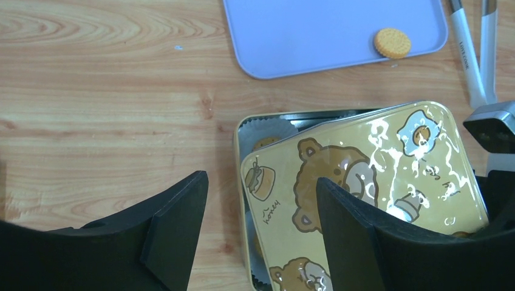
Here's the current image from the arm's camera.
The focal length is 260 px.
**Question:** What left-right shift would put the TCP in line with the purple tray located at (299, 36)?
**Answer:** 2 in right.

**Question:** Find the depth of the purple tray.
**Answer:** 13 in.

